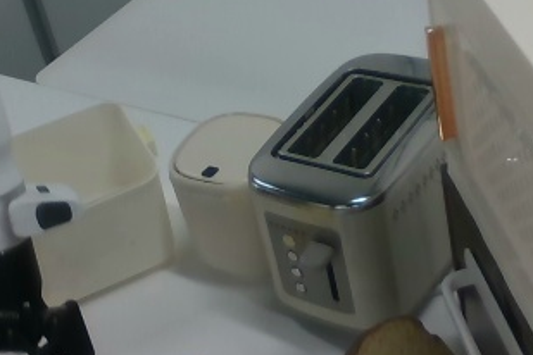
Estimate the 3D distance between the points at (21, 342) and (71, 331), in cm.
5.0
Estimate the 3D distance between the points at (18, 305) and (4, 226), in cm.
8.1
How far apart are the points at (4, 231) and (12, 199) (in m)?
0.029
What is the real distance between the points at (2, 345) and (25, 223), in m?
0.130
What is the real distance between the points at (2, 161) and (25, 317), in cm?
14.6
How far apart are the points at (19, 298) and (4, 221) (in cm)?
7.5
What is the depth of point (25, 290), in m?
0.927
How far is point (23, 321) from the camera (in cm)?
93.9
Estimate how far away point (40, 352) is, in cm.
93.6
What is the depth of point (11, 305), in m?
0.921
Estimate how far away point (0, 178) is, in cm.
90.2
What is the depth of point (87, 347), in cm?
94.2
